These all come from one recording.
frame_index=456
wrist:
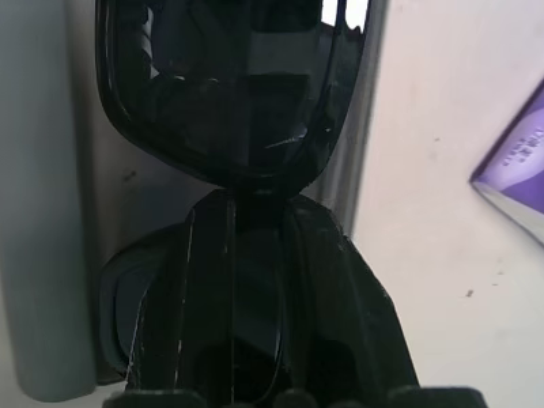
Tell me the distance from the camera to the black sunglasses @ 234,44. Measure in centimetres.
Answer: 10.7 cm.
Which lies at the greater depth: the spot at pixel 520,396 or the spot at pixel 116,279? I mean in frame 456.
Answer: The spot at pixel 520,396.
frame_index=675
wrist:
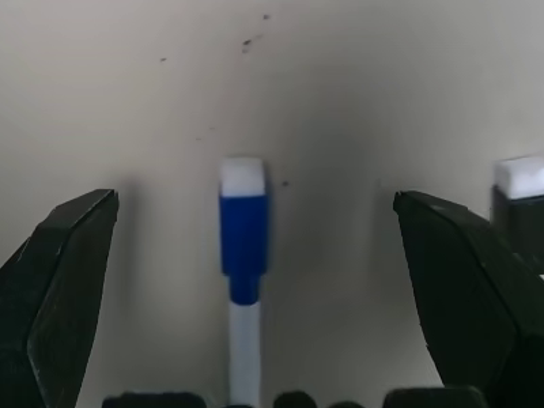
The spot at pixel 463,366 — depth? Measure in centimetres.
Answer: 9.9 cm.
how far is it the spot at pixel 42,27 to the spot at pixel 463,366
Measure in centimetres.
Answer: 11.1 cm.
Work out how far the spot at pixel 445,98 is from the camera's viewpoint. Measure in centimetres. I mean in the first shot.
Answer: 20.5 cm.
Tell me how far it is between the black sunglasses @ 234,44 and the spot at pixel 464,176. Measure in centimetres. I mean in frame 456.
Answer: 15.2 cm.
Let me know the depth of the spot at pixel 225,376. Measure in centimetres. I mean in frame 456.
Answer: 8.1 cm.
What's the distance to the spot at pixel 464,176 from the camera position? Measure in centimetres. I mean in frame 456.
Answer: 23.1 cm.
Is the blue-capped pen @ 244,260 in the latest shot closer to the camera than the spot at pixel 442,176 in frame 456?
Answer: Yes.
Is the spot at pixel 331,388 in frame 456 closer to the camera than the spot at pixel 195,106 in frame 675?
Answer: Yes.
